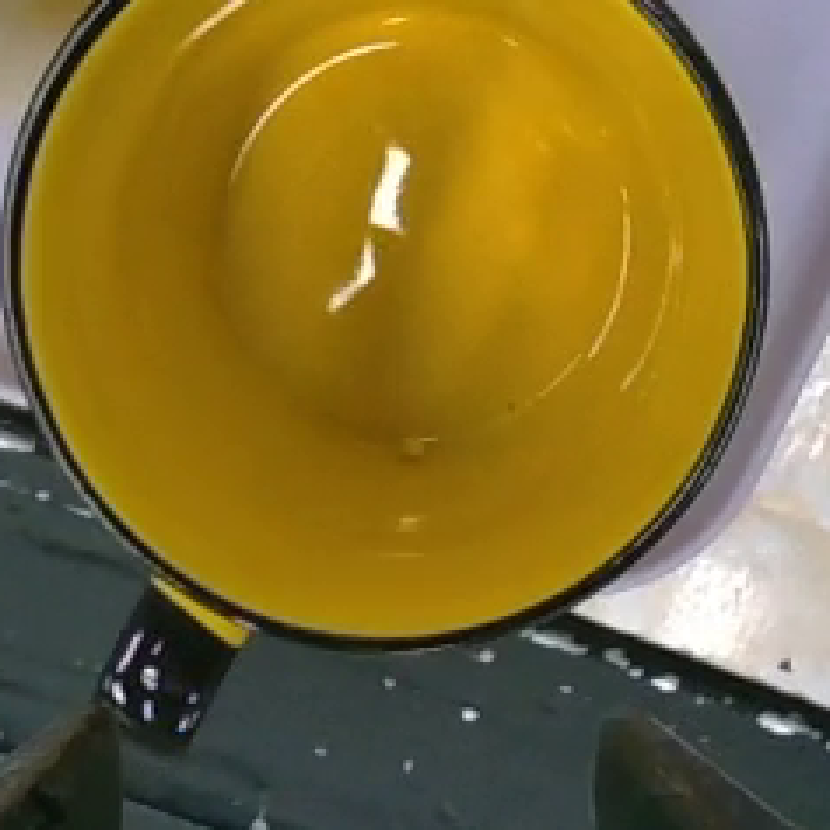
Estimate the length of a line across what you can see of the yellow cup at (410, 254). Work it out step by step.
Physical size ≈ 8.6 cm
Opposite edges: (27, 382), (745, 143)
Apparent size = √((745 − 27)² + (382 − 143)²) = 757 px
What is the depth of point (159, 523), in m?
0.17
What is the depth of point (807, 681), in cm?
25.8
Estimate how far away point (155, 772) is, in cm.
27.0
